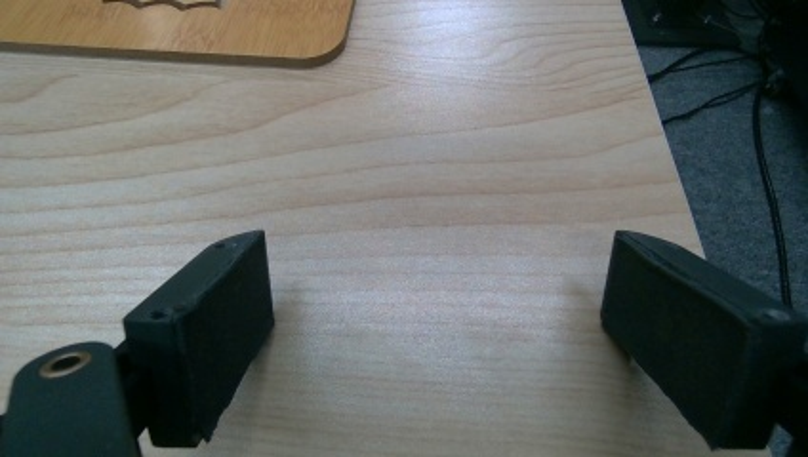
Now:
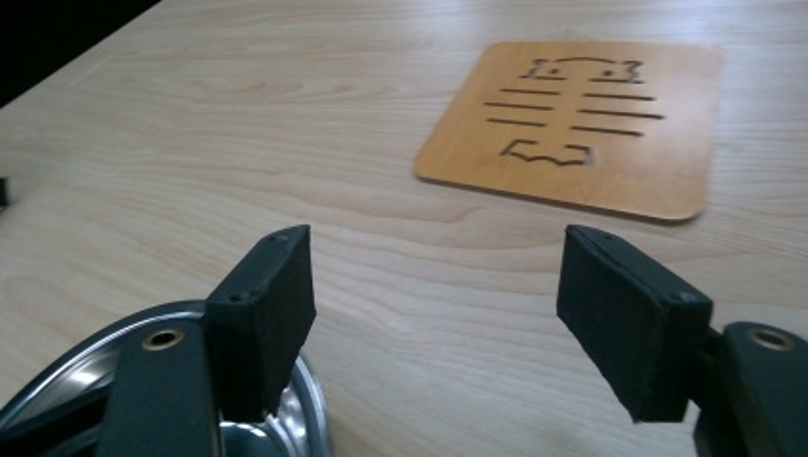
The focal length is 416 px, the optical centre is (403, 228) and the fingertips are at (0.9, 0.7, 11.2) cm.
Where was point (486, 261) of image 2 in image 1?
[68, 146]
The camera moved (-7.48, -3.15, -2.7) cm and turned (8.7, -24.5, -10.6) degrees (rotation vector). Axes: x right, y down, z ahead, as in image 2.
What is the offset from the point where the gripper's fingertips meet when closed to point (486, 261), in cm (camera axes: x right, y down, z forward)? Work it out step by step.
Same point in image 1: (68, 146)
Lens distortion: small
With the camera's turn undone = (68, 146) rotated by (-8.7, 24.5, 10.6) degrees = (310, 187)
Shift in x = 310 - 486 = -176 px
Pixels from centre = 310 - 403 = -93 px
Depth = (focal length * move right - pixels from centre * move ahead) / shift = (416 * (-7.48) - (-93) * (-2.7)) / (-176) = (-3111.68 - 251.1) / (-176) = -3362.78 / (-176) = 19.1 cm
Right of the camera = (x - centre x) * depth / focal length = (486 - 403) * 19.1 / 416 = 3.8 cm
Down from the camera = (y - centre y) * depth / focal length = (261 - 228) * 19.1 / 416 = 1.5 cm
From the fingertips = (right, down, depth) - fingertips = (3.8, 1.5, 19.1) - (0.9, 0.7, 11.2) = (2.9, 0.8, 7.9) cm
Between the fingers? no
